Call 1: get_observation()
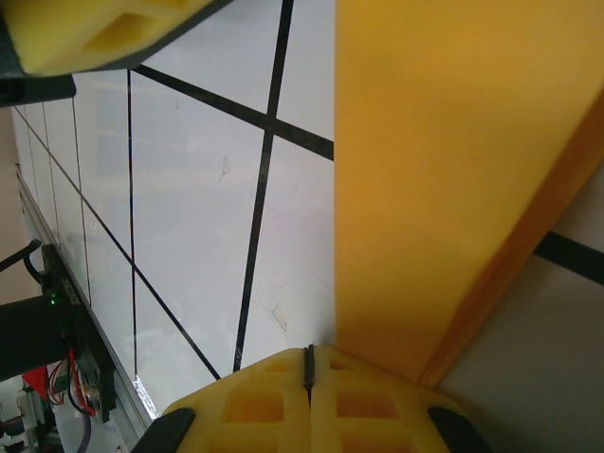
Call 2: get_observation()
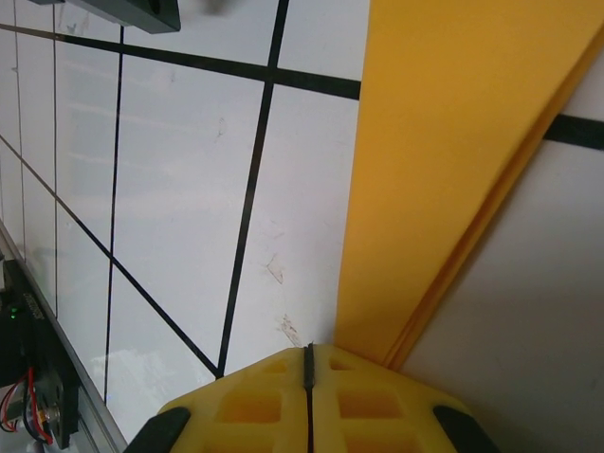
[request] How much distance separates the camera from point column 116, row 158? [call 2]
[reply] approx. 17.6 cm
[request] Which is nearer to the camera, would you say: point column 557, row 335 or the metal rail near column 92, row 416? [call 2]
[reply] point column 557, row 335
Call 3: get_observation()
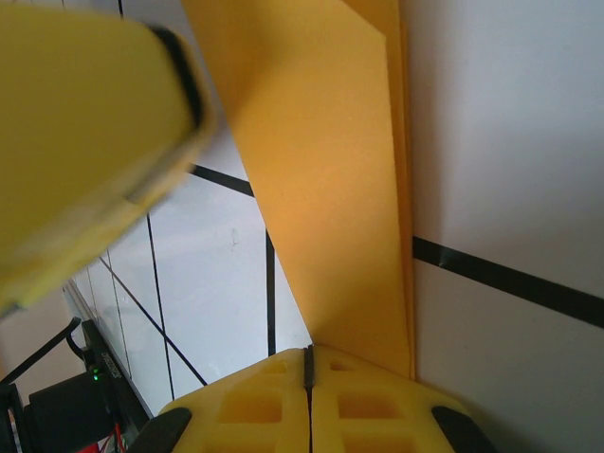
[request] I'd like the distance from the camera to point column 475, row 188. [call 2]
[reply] approx. 6.3 cm
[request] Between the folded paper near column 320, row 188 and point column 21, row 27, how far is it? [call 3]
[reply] approx. 4.7 cm
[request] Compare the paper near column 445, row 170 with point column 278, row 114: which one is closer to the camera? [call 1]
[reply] the paper near column 445, row 170
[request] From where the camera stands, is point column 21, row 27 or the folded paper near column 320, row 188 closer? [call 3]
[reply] point column 21, row 27
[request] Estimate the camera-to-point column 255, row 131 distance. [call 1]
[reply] approx. 10.0 cm
